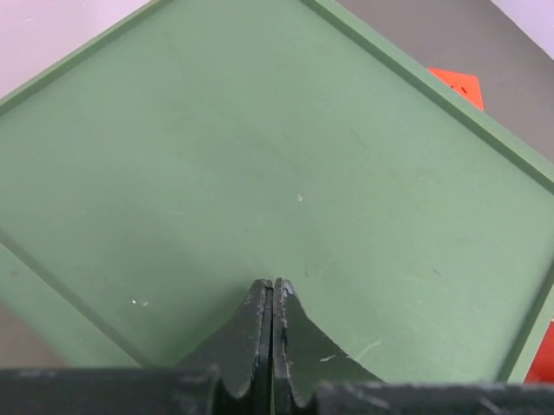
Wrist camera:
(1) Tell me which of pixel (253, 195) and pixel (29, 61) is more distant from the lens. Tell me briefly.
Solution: Of pixel (253, 195) and pixel (29, 61), the one sitting further away is pixel (29, 61).
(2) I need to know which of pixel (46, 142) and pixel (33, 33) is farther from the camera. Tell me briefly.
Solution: Of pixel (46, 142) and pixel (33, 33), the camera is farther from pixel (33, 33).
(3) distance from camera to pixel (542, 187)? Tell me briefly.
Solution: Seen from the camera, pixel (542, 187) lies at a depth of 188 millimeters.
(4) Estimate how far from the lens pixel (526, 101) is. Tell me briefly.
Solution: Measured from the camera, pixel (526, 101) is 533 millimeters away.
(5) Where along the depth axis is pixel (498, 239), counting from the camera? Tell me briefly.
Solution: Pixel (498, 239) lies at roughly 173 millimeters from the camera.
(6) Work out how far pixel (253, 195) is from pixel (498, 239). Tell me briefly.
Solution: The Euclidean distance from pixel (253, 195) to pixel (498, 239) measures 94 millimeters.
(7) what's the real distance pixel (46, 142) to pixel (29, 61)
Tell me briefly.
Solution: Pixel (29, 61) lies at a distance from pixel (46, 142) of about 225 millimeters.
